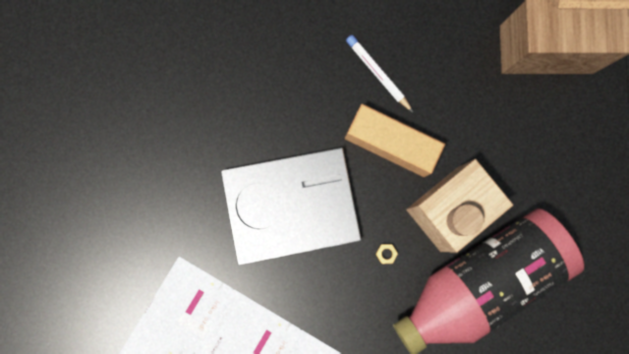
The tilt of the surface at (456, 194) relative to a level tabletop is 0°.
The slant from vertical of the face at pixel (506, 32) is 0°.
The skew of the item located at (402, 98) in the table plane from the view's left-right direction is 50°.
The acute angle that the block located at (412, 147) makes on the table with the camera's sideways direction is 26°.
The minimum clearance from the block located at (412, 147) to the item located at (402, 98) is 2 centimeters.
